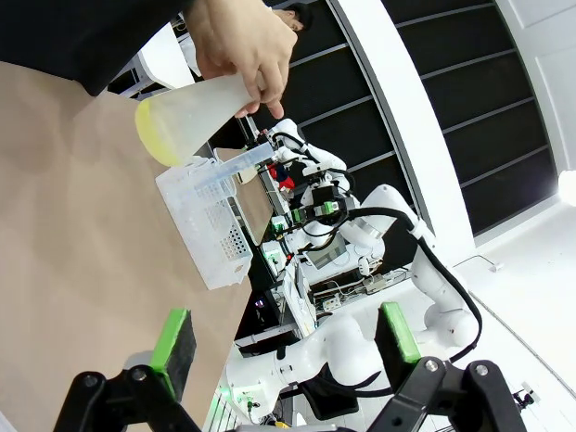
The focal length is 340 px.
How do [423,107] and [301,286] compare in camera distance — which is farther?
[423,107]

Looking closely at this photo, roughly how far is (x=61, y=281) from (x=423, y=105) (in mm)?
4033

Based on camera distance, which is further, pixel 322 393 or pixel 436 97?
pixel 436 97

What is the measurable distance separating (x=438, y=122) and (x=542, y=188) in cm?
195.9

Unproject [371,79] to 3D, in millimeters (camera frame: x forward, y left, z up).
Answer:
(3693, -992, 1630)

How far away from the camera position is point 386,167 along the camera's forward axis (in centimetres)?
399.6

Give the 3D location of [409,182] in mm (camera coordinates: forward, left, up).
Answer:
(3972, -1507, 423)

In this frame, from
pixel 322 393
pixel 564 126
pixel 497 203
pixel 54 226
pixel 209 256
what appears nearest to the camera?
pixel 54 226

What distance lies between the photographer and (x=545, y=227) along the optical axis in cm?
354.1

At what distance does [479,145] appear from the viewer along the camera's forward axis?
376.3 centimetres

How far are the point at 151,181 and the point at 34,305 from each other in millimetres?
416

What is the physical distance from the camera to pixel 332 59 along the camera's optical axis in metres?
3.725

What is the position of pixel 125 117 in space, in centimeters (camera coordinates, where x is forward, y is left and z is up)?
(62.0, 33.6, 20.6)

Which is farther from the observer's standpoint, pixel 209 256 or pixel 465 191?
pixel 465 191

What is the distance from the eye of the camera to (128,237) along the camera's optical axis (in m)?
0.479

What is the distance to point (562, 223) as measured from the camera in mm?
3364

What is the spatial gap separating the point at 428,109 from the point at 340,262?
2089mm

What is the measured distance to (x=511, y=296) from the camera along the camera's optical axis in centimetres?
288.2

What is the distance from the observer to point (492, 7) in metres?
3.264

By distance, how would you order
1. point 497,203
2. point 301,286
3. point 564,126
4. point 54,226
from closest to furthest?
point 54,226 < point 301,286 < point 564,126 < point 497,203

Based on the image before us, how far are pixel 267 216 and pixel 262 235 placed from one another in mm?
457

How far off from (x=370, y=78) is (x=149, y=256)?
381.8 centimetres

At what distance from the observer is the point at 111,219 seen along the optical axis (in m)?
0.452
